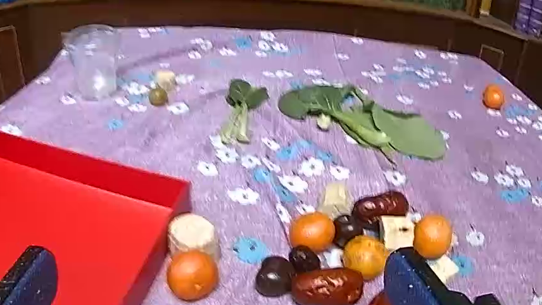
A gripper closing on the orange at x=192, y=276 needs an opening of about 3 centimetres.
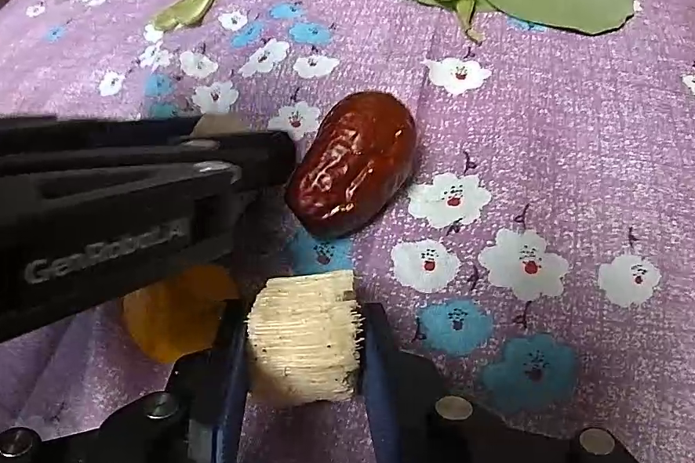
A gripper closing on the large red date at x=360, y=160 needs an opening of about 3 centimetres.
